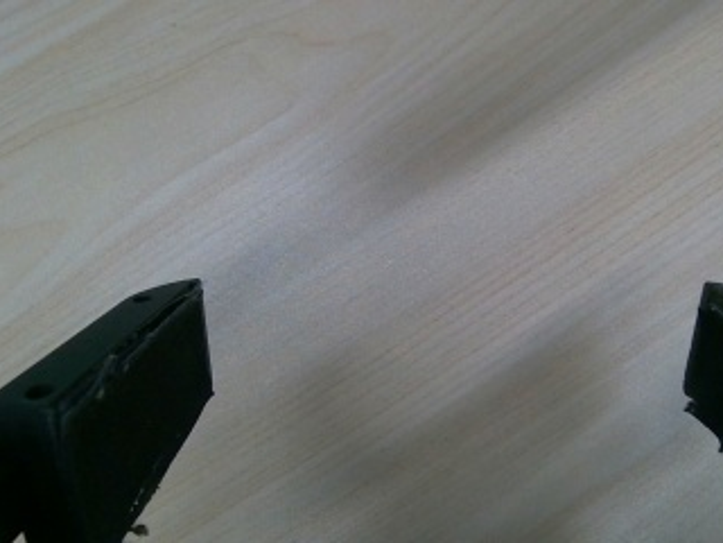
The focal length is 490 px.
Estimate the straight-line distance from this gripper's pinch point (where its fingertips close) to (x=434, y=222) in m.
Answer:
0.027

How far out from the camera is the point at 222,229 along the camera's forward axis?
138 mm

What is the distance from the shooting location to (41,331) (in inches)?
5.51

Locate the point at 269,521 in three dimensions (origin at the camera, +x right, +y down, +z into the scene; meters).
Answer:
(-0.022, 0.061, 0.121)

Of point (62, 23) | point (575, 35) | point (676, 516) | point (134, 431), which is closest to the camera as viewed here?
point (134, 431)

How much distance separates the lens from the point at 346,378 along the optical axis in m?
0.125

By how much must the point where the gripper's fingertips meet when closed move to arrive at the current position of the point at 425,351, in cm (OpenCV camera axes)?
(-0.3, 1.3, 1.1)

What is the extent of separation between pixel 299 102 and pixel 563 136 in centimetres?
7.5

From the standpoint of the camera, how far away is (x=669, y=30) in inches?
5.15

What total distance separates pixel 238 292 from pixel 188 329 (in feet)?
0.160

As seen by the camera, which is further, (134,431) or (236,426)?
(236,426)

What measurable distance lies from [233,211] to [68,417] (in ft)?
0.283

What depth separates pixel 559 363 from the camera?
11.8cm

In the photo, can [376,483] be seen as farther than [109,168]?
No

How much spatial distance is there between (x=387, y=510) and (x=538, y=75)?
0.399ft

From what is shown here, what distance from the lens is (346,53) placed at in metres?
0.143

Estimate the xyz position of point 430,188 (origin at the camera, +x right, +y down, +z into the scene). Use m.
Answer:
(0.019, -0.022, 0.132)

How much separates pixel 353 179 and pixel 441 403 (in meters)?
0.064

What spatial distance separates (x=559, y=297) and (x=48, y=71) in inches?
6.44

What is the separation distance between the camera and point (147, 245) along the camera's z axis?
14.0 cm

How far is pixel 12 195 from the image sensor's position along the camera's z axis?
14.9cm

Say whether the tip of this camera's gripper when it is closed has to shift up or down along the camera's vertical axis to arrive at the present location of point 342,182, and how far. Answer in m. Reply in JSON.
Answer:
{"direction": "up", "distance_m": 0.032}

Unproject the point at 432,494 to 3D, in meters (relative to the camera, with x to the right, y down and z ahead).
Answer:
(0.017, 0.054, 0.117)

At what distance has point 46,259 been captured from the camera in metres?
0.144

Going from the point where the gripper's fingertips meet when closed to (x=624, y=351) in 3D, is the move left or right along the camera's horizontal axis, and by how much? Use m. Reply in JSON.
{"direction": "right", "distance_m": 0.046}

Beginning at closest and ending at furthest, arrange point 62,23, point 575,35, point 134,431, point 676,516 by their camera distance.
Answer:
point 134,431 < point 676,516 < point 575,35 < point 62,23
